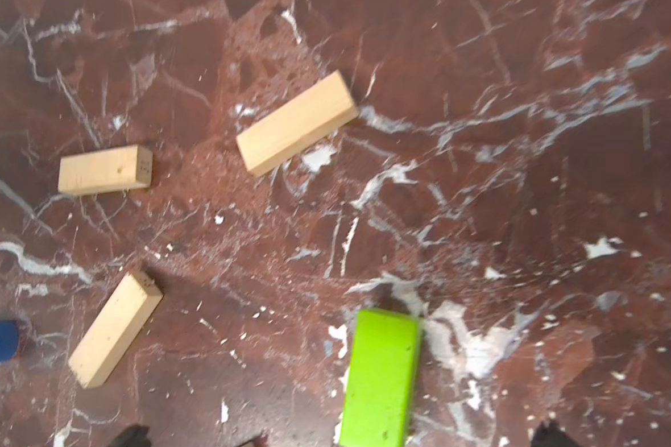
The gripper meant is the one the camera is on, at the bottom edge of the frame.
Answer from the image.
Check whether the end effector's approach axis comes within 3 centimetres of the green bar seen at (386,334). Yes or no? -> no
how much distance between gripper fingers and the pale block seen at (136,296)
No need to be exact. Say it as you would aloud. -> twenty-one centimetres
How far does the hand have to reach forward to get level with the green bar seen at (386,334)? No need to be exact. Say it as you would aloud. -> eight centimetres
